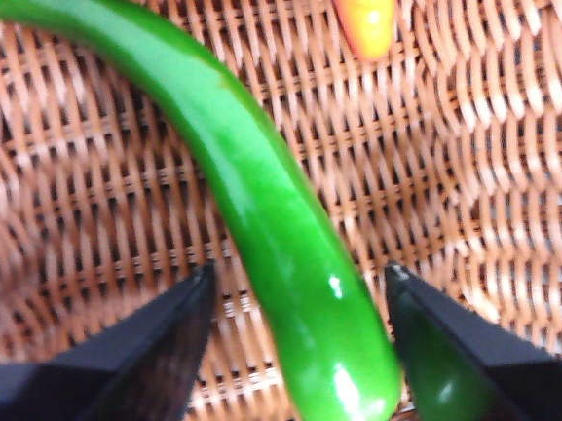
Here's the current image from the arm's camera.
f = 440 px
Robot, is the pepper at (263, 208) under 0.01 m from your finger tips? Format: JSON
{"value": false}
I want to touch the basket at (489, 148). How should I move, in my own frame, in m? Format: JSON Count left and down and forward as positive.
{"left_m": -0.058, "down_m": -0.035, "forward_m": 0.016}
